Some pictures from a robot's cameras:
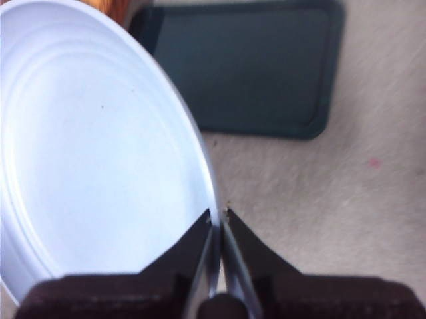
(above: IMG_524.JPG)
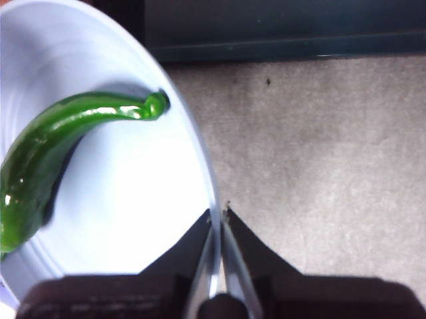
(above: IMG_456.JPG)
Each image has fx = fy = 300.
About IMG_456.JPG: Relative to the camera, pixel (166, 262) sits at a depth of 8.5 centimeters.
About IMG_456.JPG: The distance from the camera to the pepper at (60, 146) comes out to 16.7 centimeters.
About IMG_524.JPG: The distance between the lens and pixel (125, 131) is 15.8 centimeters.
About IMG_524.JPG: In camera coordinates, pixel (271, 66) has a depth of 33.4 centimeters.
